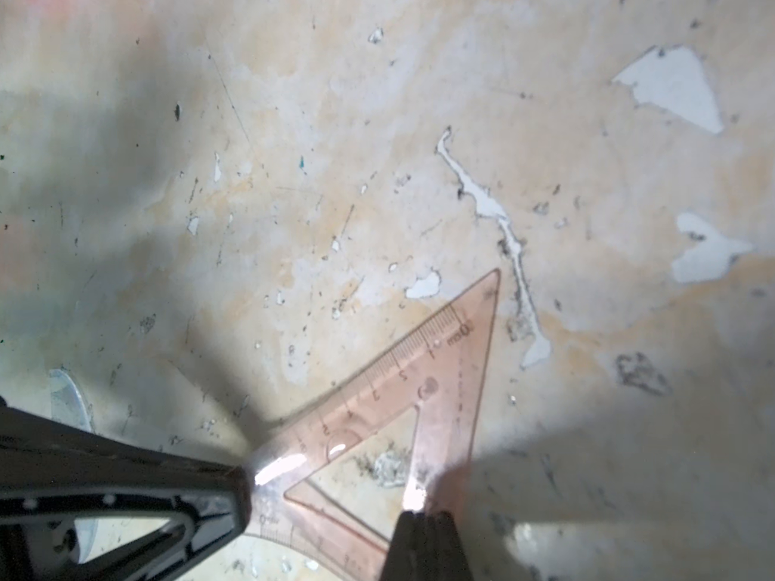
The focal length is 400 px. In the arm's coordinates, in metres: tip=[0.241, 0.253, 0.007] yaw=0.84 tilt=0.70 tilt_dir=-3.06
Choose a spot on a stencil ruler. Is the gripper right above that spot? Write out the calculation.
Stencil ruler: pixel (426, 376)
Spot straight below the gripper: (431, 527)
Gap right in the image ≈ -0.001 m
Gap up in the image ≈ 0.034 m
Image right, in the arm's axes = (cos(yaw), sin(yaw)) = (cos(0.84), sin(0.84)) = (0.667, 0.745)
Image up, in the arm's axes = (-sin(yaw), cos(yaw)) = (-0.745, 0.667)
Move = gap right × image right + gap up × image up = -0.001 × (0.667, 0.745) + 0.034 × (-0.745, 0.667) = (-0.026, 0.022) m
Target = tip + move = (0.241, 0.253) + (-0.026, 0.022) = (0.215, 0.275) m
Length of the move = √((-0.026)² + 0.022²) = 0.034 m
Lined up (within 0.02 m)? 0.034 ≥ 0.02, so no
